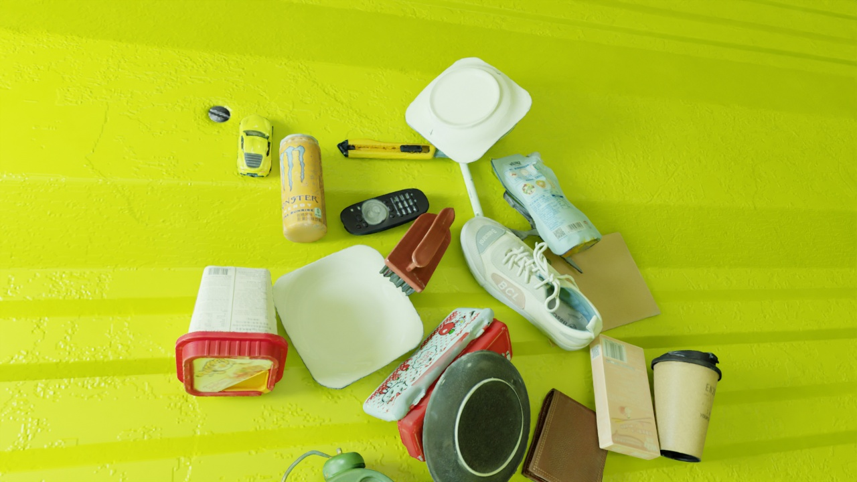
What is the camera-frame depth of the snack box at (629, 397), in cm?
84.0
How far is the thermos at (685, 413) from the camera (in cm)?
84.6
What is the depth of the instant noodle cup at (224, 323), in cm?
70.5
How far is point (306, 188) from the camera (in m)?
0.811
